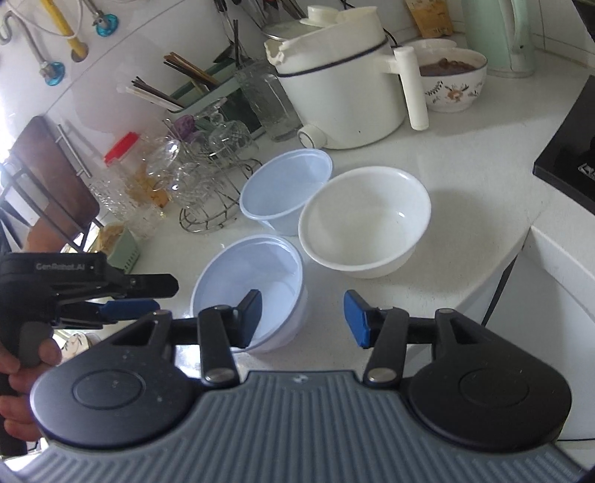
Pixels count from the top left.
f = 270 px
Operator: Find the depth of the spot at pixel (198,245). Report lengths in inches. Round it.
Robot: approx. 15 inches
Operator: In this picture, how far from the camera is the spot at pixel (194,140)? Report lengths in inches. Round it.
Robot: approx. 16 inches
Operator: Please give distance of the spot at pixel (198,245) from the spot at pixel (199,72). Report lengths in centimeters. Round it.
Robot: approx. 33 centimeters
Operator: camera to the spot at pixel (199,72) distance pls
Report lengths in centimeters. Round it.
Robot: approx. 44 centimeters
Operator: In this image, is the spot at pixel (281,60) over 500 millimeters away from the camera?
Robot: no
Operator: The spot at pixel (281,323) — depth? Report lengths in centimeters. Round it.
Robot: approx. 19 centimeters
